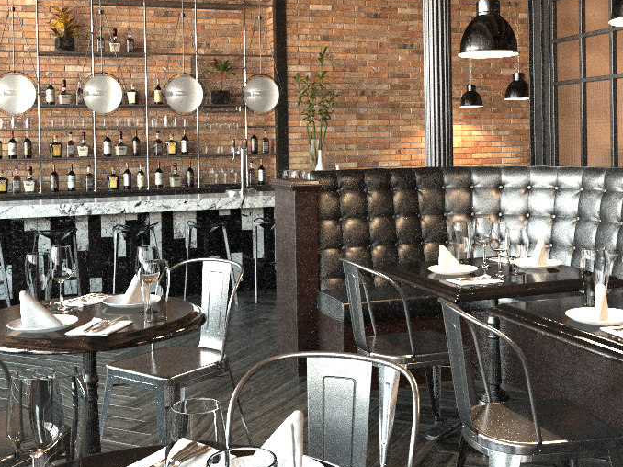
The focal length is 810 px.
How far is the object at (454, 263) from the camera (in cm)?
382.2
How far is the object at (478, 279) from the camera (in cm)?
357.7
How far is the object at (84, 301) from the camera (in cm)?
326.2
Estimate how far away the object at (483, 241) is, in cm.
395.0
